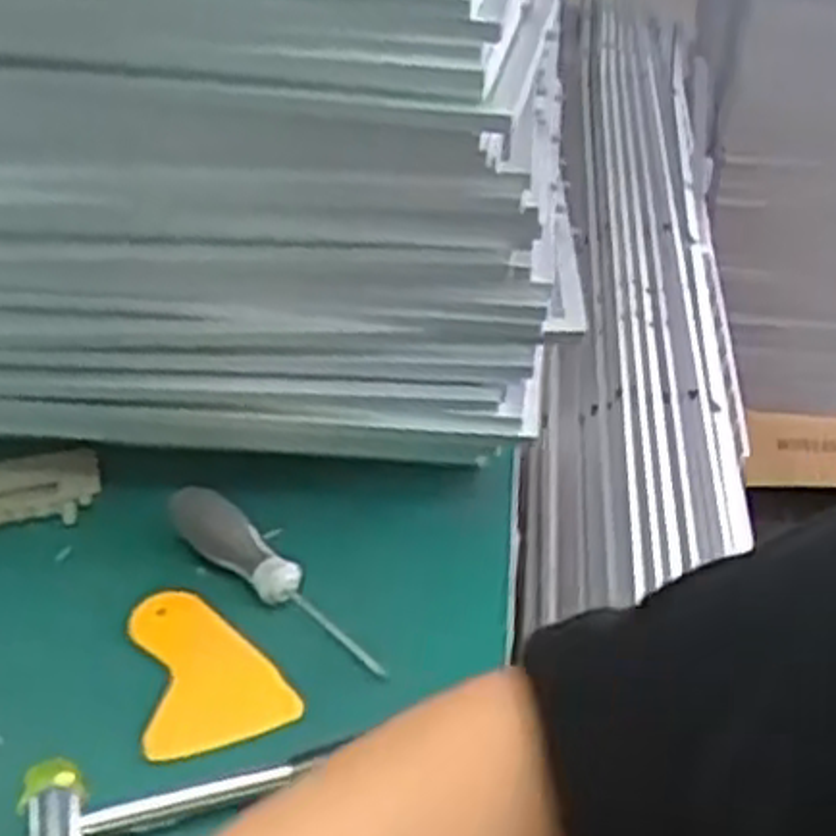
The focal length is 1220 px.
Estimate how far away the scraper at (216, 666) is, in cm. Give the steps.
Edges: (132, 608), (302, 717)
Actual size across the line of sight ≈ 9.9 cm
Size in the image = √((302 − 132)² + (717 − 608)²) = 202 px
Distance = focal length × actual size ÷ size in the image = 1220 × 9.9 ÷ 202 = 59.8 cm
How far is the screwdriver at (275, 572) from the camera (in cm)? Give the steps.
Edges: (172, 493), (387, 672)
Actual size across the line of sight ≈ 14.5 cm
Size in the image = √((387 − 172)² + (672 − 493)²) = 280 px
Distance = focal length × actual size ÷ size in the image = 1220 × 14.5 ÷ 280 = 63.2 cm
